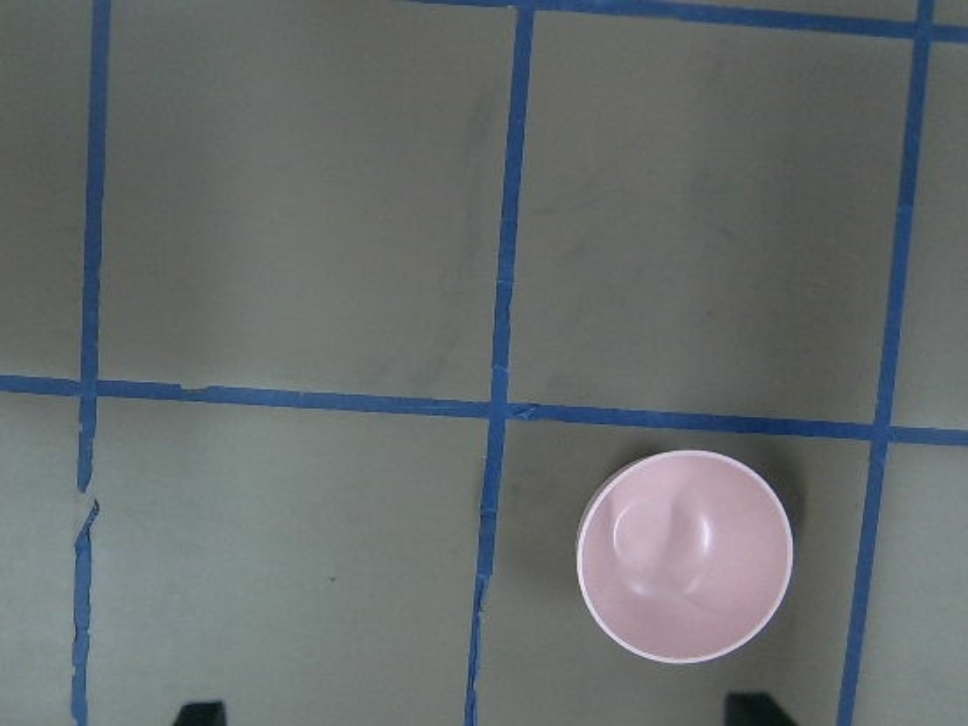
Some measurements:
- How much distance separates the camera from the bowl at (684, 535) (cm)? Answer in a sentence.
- Its depth is about 49.9 cm.
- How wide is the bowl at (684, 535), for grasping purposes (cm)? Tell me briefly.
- Best guess: 11.7 cm.
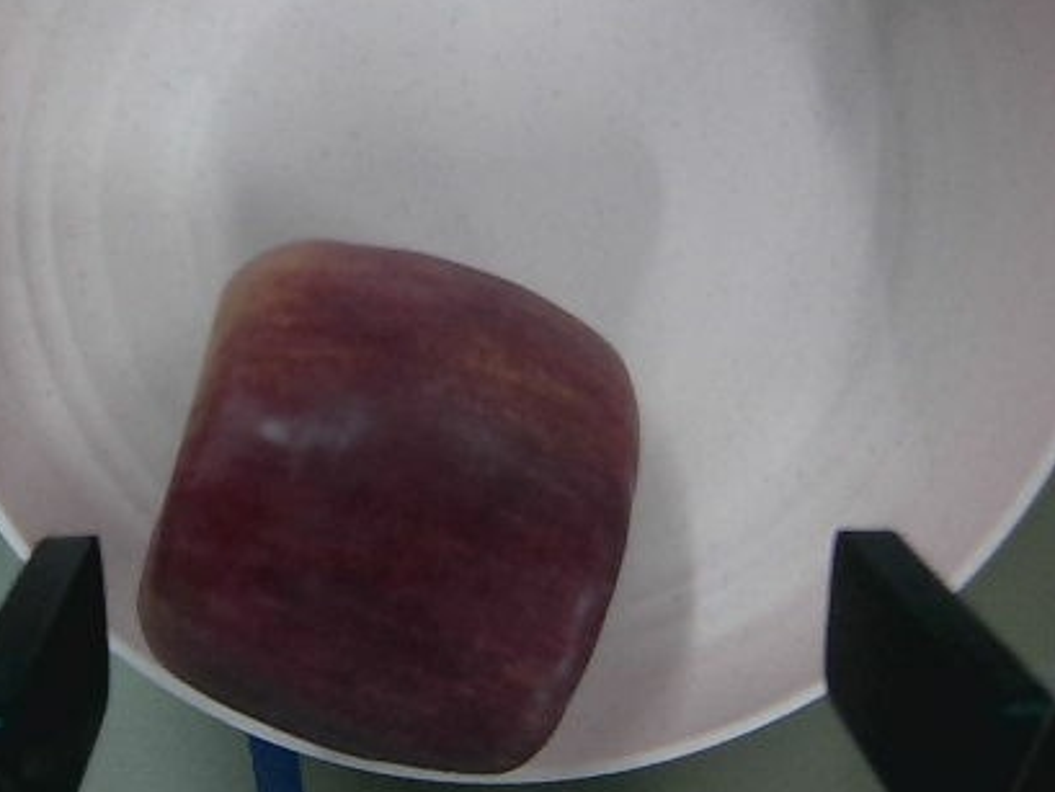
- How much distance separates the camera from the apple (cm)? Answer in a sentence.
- Its depth is about 14.9 cm.
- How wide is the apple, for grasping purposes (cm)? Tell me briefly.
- Best guess: 5.9 cm.
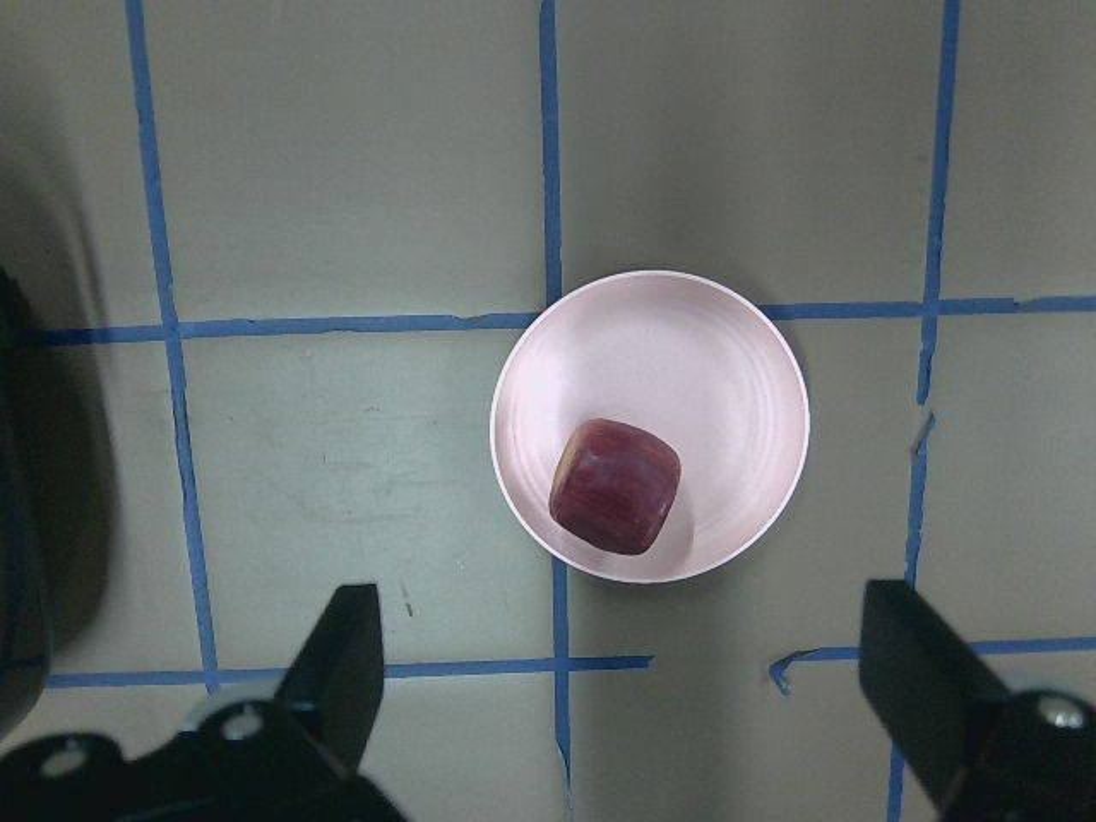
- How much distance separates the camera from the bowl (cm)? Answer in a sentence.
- Its depth is about 50.8 cm.
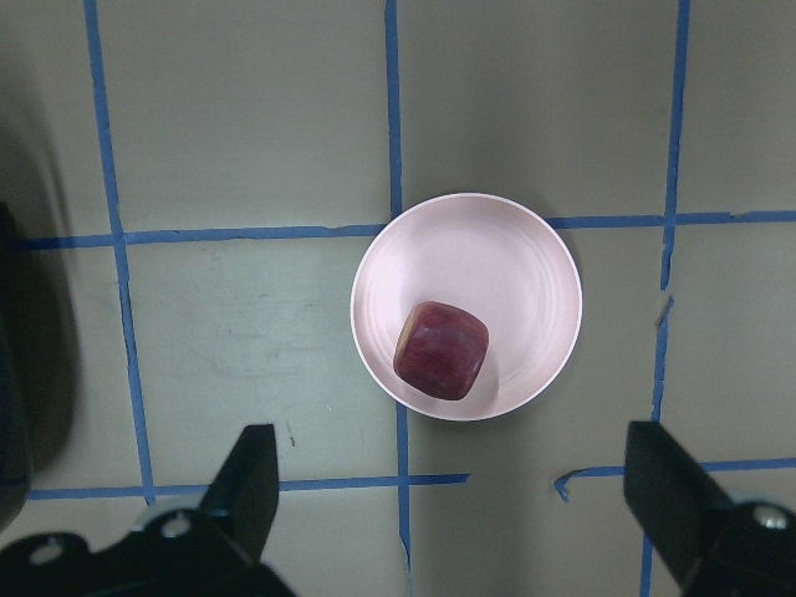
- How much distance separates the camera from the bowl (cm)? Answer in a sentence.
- Its depth is about 50.7 cm.
